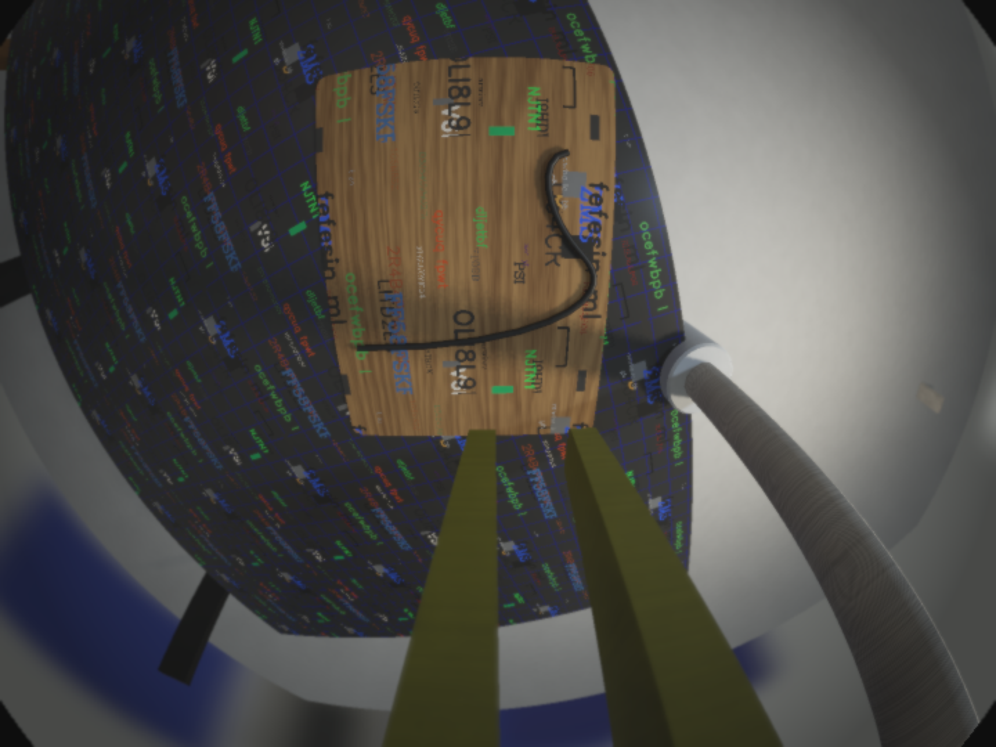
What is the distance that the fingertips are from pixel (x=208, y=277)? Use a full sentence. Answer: Right now, pixel (x=208, y=277) is 42.9 centimeters from the gripper tips.
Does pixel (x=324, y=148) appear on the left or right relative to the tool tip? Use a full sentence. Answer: Pixel (x=324, y=148) is positioned to the gripper's left.
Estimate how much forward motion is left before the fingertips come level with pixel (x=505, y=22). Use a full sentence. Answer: Pixel (x=505, y=22) lies ahead of the gripper tips, along the gripper axis, by 26.5 centimeters.
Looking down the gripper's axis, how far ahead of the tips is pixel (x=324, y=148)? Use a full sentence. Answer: Along where the gripper points, the separation between its tips and pixel (x=324, y=148) is 26.2 centimeters.
